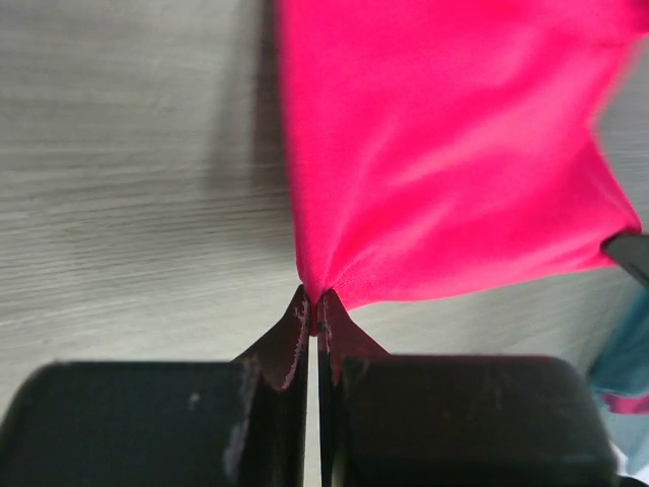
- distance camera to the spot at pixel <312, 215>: 16 cm
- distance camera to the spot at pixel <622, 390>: 45 cm
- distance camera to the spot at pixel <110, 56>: 12 cm
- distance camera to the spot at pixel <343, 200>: 16 cm
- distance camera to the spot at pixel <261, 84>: 15 cm
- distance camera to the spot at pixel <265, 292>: 19 cm
